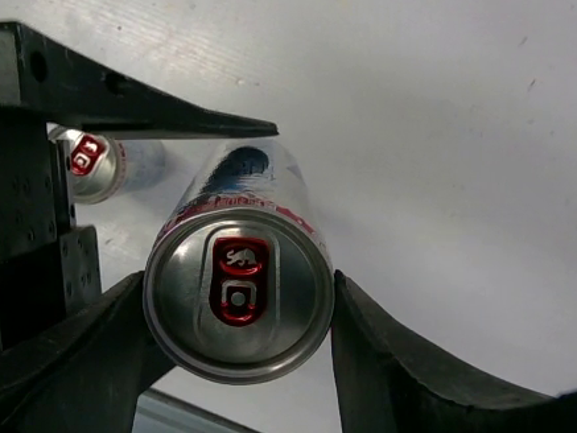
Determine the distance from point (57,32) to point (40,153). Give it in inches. 12.4in.
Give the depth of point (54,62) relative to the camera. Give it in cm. 13.6cm.
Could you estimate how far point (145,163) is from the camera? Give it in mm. 360mm.
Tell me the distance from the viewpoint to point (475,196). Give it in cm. 45.0cm.
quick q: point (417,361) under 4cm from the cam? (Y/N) N.
